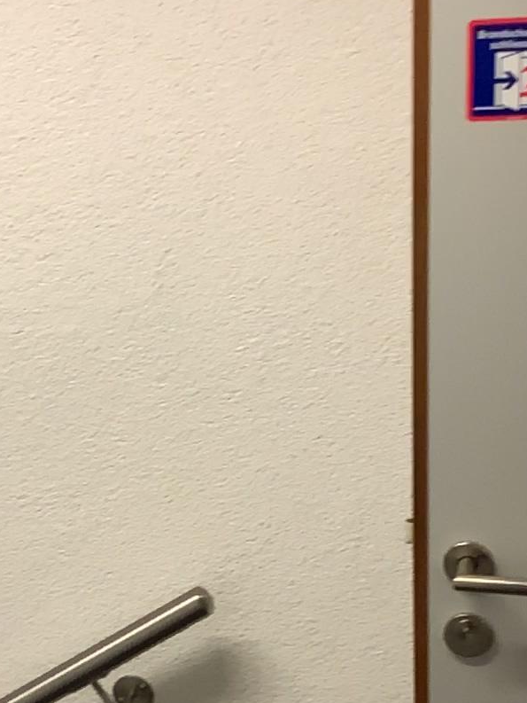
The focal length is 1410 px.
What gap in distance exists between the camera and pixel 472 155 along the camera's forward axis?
55.2 inches

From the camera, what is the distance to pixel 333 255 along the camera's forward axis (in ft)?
5.66

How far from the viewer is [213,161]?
1.73m

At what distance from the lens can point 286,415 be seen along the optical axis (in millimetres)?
1800

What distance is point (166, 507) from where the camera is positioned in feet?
6.13

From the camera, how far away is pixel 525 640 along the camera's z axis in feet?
4.98

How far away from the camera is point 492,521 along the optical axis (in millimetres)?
1491

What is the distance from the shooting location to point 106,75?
67.8 inches

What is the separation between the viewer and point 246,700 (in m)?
1.92

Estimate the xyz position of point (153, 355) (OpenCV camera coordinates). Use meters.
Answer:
(-0.14, 0.00, 1.81)
